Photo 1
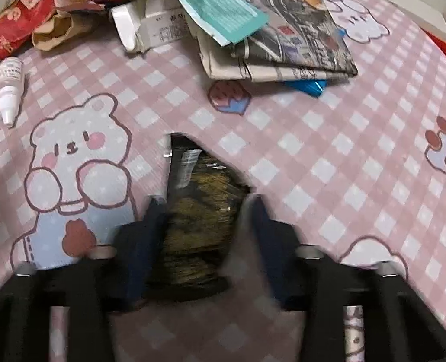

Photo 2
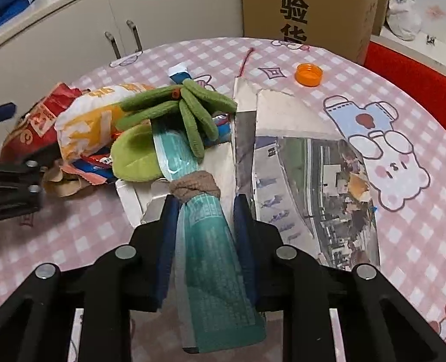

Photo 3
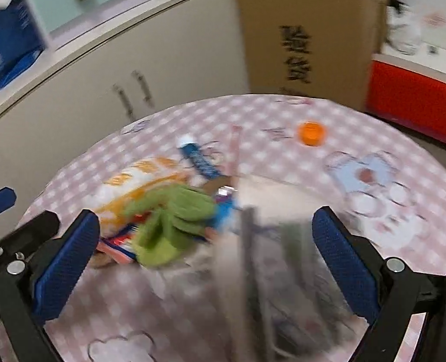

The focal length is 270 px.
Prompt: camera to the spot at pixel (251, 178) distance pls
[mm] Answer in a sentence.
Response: The distance between the lens and the spot at pixel (251, 178) is 189 millimeters.

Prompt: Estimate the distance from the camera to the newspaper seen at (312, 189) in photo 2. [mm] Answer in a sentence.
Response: The camera sees the newspaper seen at (312, 189) in photo 2 at a depth of 159 millimeters.

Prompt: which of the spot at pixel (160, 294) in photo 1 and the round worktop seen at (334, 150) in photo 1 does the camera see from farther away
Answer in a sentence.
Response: Of the pair the spot at pixel (160, 294) in photo 1 and the round worktop seen at (334, 150) in photo 1, the one farther out is the round worktop seen at (334, 150) in photo 1.

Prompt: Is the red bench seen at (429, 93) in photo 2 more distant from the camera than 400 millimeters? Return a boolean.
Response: True

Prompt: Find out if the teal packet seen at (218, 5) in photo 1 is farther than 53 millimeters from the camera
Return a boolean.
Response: True

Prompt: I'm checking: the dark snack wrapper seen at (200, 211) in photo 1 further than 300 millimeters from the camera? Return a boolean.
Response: False

